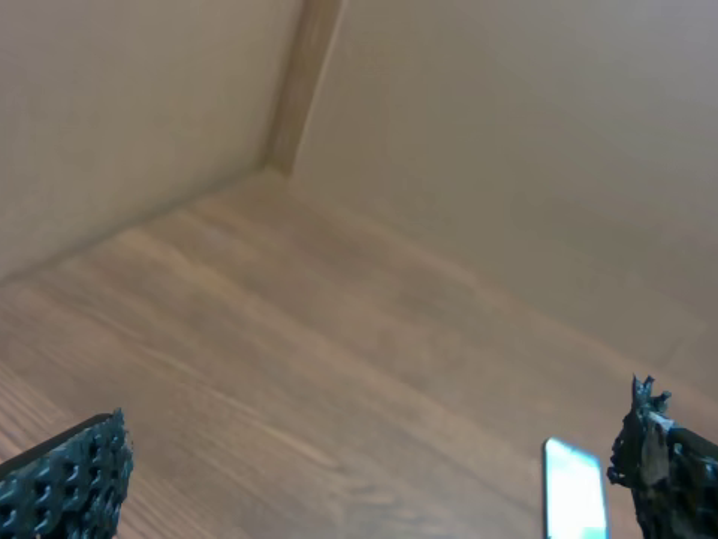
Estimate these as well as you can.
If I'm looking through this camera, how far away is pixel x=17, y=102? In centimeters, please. 50.2 cm.
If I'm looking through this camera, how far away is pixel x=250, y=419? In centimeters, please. 54.4 cm.
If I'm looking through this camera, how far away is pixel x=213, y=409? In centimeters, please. 53.9 cm.
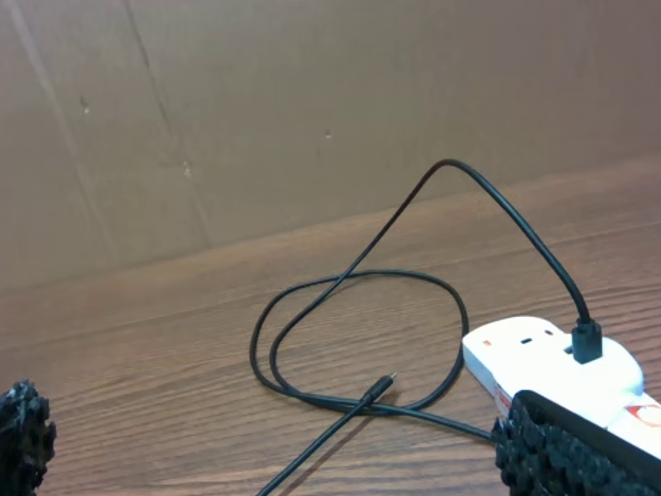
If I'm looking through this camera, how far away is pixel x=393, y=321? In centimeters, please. 41.4 cm.
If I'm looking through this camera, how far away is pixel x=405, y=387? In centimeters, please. 34.3 cm.
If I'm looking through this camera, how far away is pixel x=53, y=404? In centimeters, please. 40.4 cm.
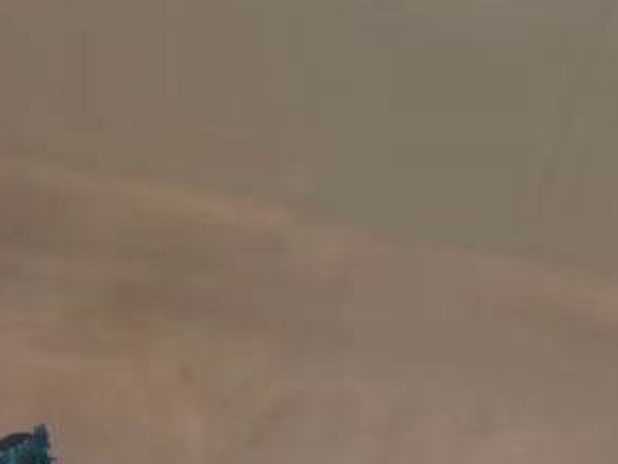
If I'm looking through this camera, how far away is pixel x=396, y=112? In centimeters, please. 60.3 cm.
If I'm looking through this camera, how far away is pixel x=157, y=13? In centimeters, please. 59.6 cm.
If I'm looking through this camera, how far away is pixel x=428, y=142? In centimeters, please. 60.9 cm.
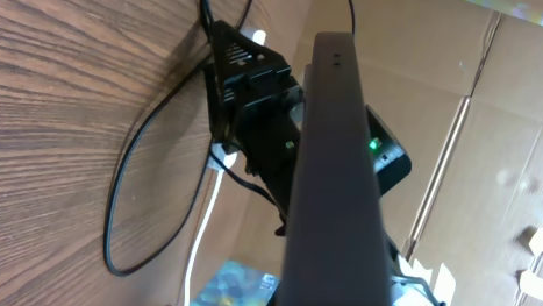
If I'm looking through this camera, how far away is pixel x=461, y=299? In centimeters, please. 93.2 cm.
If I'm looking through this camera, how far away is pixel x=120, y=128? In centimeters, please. 31.3 cm.
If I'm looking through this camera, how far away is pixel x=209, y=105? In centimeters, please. 41.4 cm.
